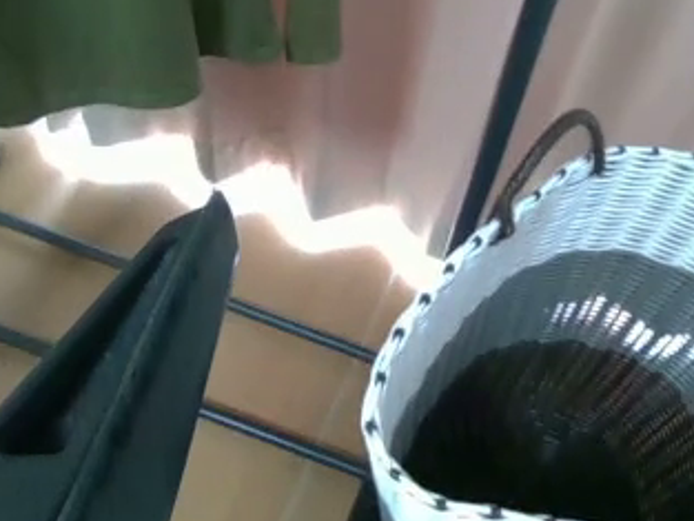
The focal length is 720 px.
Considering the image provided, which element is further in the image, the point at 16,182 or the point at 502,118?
the point at 16,182

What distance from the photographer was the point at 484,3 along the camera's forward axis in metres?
0.779

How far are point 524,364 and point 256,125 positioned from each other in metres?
0.491

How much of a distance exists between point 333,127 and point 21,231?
454mm

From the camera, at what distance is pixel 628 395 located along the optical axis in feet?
2.811

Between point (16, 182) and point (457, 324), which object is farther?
point (16, 182)

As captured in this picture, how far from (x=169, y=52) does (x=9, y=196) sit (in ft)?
1.623

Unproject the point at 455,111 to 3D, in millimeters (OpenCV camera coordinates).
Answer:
(139, -186, 901)

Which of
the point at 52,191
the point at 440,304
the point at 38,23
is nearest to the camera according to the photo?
the point at 440,304

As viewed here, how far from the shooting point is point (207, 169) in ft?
3.665

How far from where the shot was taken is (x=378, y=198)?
1.065 meters

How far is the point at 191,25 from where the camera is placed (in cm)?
72.9

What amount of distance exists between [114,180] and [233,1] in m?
0.475

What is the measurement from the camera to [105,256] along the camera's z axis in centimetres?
103.2

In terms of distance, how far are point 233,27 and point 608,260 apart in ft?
1.503

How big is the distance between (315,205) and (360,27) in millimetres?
320

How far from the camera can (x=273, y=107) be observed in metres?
0.990

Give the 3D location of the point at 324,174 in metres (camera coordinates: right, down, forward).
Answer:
(-0.027, -0.123, 1.060)

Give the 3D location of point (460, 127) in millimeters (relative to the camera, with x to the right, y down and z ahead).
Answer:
(147, -169, 917)

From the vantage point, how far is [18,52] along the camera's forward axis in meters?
0.668

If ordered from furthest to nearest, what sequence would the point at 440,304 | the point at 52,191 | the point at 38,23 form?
the point at 52,191 → the point at 38,23 → the point at 440,304

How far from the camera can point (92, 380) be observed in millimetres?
139

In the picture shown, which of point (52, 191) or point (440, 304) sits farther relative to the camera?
point (52, 191)
